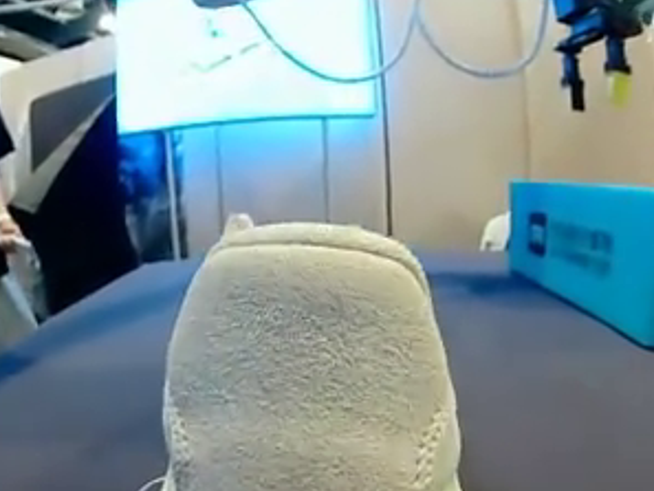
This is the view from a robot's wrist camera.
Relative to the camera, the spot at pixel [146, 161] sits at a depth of 200.1 cm.
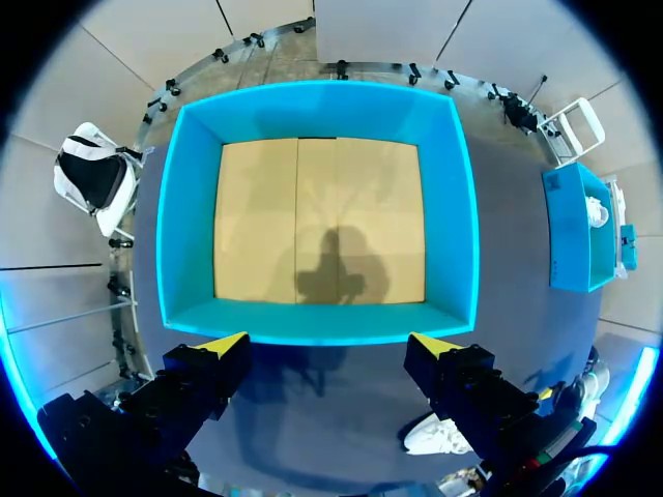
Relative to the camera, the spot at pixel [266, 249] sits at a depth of 33.8 cm.
